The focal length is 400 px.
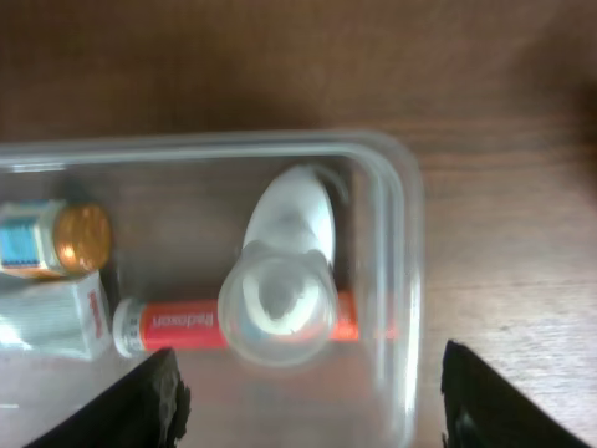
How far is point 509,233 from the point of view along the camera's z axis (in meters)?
0.238

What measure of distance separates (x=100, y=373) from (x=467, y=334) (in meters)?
0.245

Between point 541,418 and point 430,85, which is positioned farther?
point 430,85

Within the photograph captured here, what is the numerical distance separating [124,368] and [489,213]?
25.5 centimetres

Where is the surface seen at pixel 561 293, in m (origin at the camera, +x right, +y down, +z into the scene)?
(0.159, 0.042, 0.244)

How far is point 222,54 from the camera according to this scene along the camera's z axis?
0.226m

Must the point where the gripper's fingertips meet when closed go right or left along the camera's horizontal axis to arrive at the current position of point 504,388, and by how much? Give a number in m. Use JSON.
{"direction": "right", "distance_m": 0.037}

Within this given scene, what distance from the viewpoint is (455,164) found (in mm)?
232

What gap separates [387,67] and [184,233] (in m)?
0.153

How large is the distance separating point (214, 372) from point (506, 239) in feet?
0.666

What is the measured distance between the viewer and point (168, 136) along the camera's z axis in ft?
0.781

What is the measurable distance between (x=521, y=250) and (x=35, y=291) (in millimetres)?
283

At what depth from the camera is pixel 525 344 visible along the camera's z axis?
252 millimetres

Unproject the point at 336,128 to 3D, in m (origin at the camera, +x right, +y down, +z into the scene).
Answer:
(0.022, -0.055, 0.231)

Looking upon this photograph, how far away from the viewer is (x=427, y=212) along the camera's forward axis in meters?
0.238

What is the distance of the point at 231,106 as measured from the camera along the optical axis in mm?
232

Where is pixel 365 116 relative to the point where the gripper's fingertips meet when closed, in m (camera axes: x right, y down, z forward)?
(0.039, -0.096, 0.134)

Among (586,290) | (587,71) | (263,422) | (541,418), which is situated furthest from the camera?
(263,422)

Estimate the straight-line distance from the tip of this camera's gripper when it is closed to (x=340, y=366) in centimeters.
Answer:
18.0

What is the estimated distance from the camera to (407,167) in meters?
0.234

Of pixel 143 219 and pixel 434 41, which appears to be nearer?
pixel 434 41

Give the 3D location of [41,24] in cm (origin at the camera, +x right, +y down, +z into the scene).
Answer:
(-14.8, -11.5, 22.9)

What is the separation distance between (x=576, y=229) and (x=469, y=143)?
0.269 feet

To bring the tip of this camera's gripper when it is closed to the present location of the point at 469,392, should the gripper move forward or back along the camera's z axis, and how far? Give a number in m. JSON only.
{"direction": "back", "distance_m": 0.019}

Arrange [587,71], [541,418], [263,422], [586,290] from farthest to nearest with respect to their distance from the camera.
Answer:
[263,422] > [586,290] > [587,71] > [541,418]

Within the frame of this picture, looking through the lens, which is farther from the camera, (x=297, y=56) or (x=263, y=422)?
(x=263, y=422)

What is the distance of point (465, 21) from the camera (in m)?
0.216
